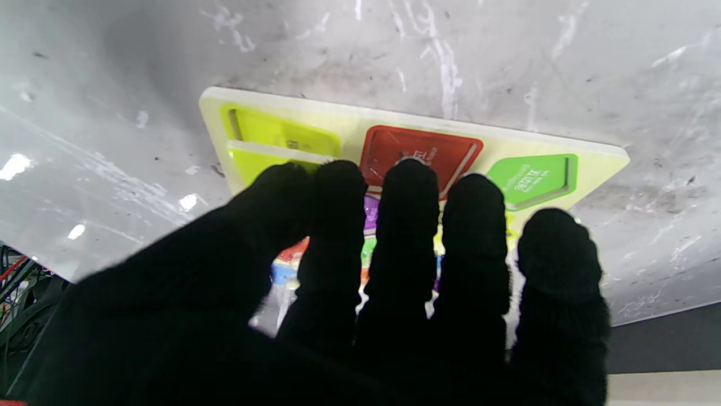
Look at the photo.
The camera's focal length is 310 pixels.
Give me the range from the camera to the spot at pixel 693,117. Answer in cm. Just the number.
12.4
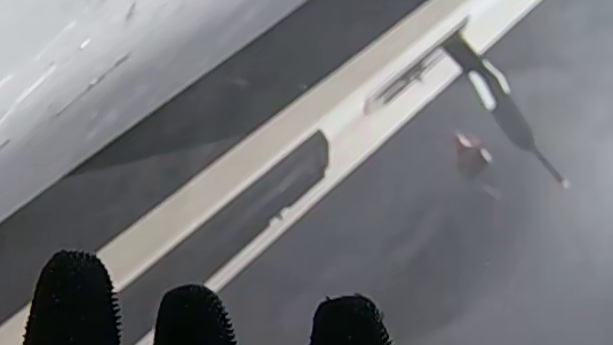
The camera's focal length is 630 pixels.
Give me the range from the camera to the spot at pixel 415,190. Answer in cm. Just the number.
76.3
